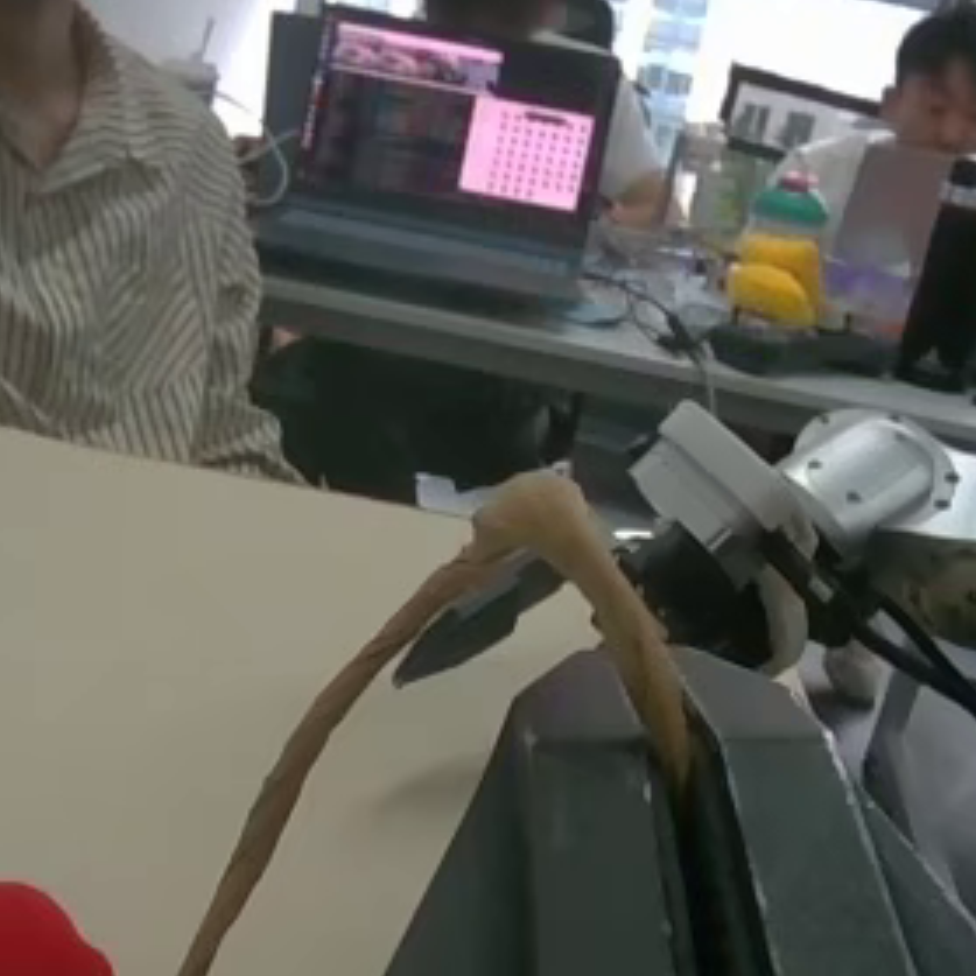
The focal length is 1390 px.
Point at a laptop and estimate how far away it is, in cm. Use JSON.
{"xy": [456, 148], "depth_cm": 131.4}
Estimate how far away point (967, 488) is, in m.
0.476
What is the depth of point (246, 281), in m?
1.061
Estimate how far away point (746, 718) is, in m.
0.078
